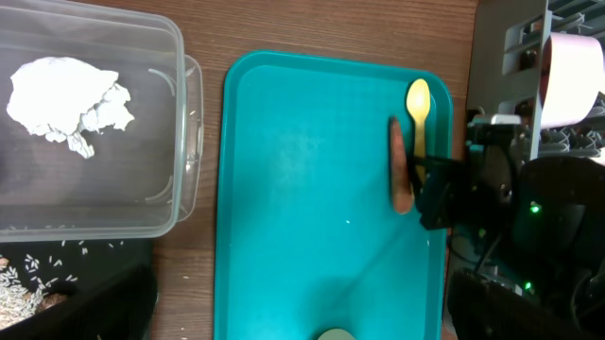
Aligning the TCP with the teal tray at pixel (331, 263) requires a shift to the right.
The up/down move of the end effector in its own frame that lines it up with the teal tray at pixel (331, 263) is 21.0 cm down.
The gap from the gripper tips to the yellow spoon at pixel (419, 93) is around 37.2 cm.
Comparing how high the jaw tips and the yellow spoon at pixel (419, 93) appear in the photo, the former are lower.
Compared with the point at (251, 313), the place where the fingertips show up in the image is higher.
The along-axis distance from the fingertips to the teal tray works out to 23.3 cm.
